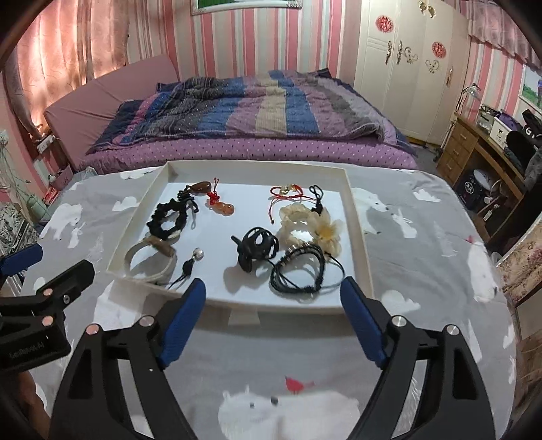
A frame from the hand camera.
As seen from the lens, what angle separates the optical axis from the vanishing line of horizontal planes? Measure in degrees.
50
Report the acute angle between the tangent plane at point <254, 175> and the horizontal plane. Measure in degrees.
54
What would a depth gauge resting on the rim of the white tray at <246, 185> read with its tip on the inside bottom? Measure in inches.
1.2
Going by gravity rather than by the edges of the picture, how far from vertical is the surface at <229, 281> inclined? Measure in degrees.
90
